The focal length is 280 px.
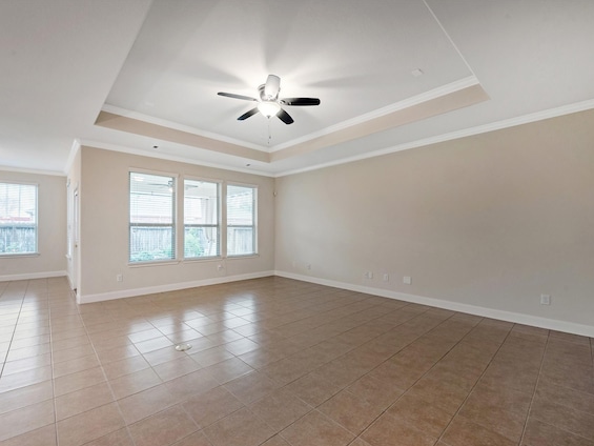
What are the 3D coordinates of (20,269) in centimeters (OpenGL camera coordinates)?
(-666, -112, -647)

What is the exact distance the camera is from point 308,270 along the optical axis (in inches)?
263

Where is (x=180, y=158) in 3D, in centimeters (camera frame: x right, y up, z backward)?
(-240, 132, -564)

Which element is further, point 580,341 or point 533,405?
point 580,341

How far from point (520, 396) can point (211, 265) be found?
5.41 meters

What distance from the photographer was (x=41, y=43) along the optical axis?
7.03ft

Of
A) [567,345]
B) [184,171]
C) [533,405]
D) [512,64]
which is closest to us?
[533,405]

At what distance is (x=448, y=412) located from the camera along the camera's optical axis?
6.60ft

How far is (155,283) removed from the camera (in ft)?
17.5

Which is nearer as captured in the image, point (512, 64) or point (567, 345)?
point (512, 64)

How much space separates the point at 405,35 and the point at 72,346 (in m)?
4.55

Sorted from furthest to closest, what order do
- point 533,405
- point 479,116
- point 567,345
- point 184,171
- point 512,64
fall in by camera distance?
1. point 184,171
2. point 479,116
3. point 567,345
4. point 512,64
5. point 533,405

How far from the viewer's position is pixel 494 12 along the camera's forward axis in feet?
6.76

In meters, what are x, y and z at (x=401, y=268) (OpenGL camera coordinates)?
(1.83, -0.81, -5.08)

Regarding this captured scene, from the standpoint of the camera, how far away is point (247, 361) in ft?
8.87

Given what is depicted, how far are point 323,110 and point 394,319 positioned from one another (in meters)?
3.17

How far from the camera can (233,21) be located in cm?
234

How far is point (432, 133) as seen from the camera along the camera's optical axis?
4383mm

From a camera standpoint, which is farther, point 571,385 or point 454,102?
point 454,102

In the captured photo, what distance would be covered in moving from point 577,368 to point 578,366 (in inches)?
2.3

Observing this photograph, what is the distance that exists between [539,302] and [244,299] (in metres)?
4.28

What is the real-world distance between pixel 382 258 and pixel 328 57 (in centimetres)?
363

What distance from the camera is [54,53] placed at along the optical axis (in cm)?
227
